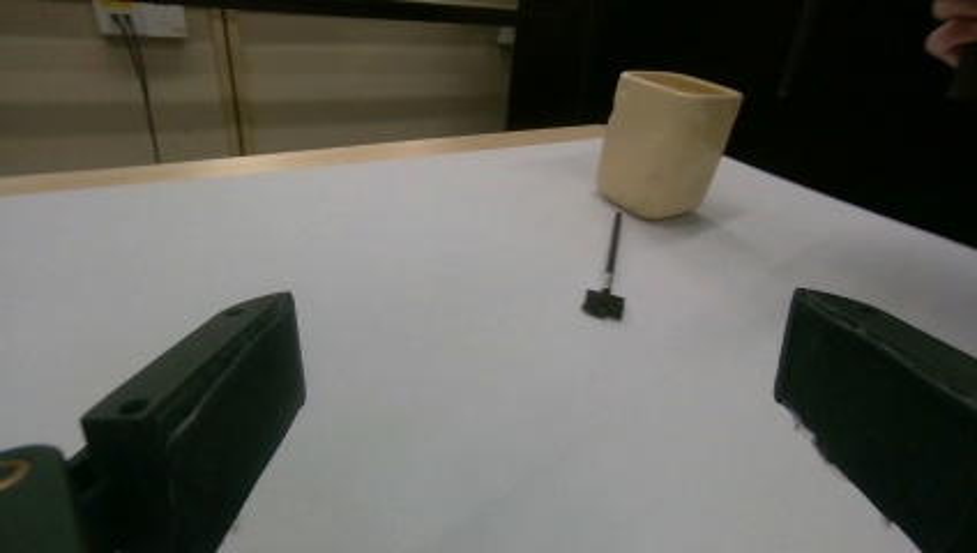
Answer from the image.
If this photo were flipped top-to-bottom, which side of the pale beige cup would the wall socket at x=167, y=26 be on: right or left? left
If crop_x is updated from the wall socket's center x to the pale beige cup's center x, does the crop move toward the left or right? right
